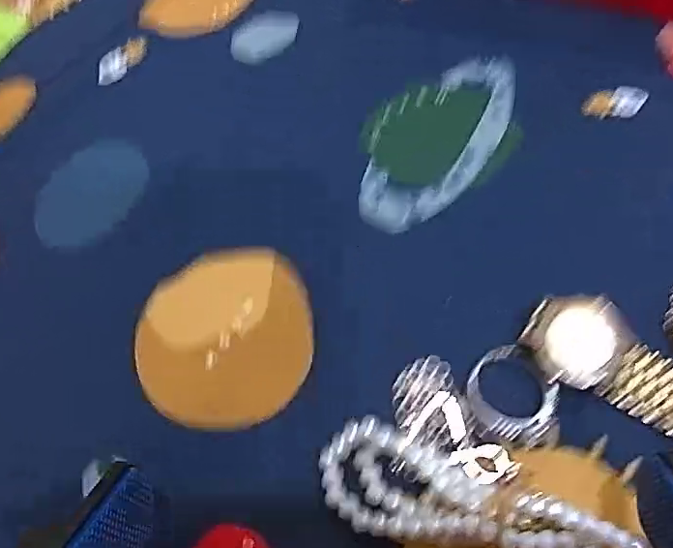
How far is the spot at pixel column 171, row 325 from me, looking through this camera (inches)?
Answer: From where the picture was taken, the spot at pixel column 171, row 325 is about 5.8 in away.
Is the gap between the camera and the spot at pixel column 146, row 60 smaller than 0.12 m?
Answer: No.
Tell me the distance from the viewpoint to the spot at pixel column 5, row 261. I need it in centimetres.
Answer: The depth of the spot at pixel column 5, row 261 is 16.6 cm.
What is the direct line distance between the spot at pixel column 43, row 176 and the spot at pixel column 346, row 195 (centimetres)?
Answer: The direct distance between the spot at pixel column 43, row 176 and the spot at pixel column 346, row 195 works out to 10.5 cm.
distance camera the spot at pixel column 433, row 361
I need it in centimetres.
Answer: The distance from the camera to the spot at pixel column 433, row 361 is 13.6 cm.
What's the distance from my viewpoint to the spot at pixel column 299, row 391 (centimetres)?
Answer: Relative to the camera, the spot at pixel column 299, row 391 sits at a depth of 13.6 cm.
